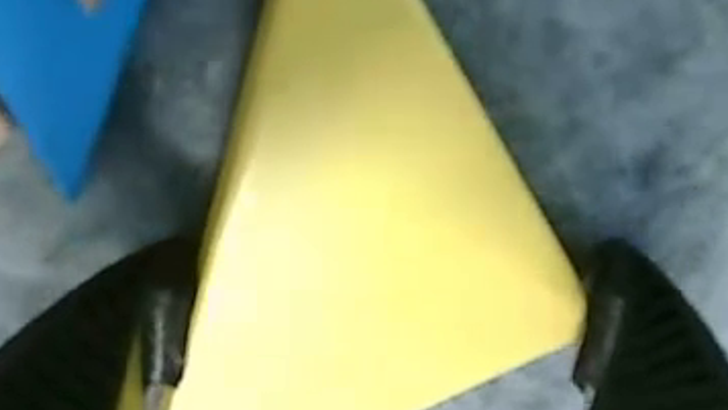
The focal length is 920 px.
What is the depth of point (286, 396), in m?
0.111
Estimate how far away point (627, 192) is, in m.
0.103
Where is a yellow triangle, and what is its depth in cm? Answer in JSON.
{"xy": [386, 268], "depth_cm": 10.3}
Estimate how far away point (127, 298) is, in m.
0.101
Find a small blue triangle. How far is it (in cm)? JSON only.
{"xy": [49, 54], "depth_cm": 9.1}
